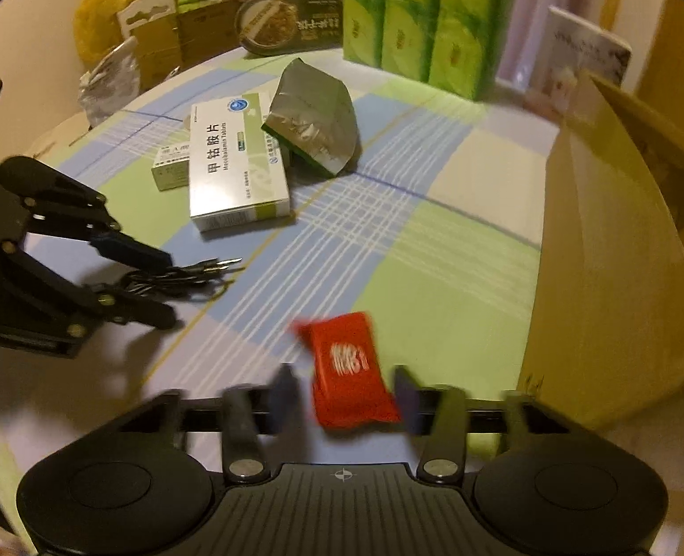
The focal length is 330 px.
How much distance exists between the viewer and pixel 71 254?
8.52 inches

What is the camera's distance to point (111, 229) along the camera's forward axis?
0.167 meters

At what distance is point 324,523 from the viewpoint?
0.040 m

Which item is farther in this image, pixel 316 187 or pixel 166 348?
pixel 316 187

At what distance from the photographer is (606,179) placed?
0.410 ft

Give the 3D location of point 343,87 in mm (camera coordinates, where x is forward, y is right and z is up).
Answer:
(289, 1, 187)

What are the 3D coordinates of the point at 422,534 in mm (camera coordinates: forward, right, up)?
(37, 12, -38)

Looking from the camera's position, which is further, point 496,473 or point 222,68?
point 222,68

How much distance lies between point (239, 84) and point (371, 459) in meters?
0.490

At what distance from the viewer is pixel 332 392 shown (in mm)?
129

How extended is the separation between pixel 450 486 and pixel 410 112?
1.299 ft

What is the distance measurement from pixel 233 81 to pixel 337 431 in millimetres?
489

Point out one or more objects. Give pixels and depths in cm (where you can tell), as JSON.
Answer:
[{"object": "cable", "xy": [189, 270]}, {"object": "red snack packet", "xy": [344, 363], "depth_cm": 13.9}]

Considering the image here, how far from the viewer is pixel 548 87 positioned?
360mm

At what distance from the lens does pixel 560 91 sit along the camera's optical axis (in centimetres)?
35.1

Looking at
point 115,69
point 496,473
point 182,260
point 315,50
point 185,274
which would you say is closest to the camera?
point 496,473

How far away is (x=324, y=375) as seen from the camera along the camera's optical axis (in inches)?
5.31

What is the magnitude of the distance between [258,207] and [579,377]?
0.210m
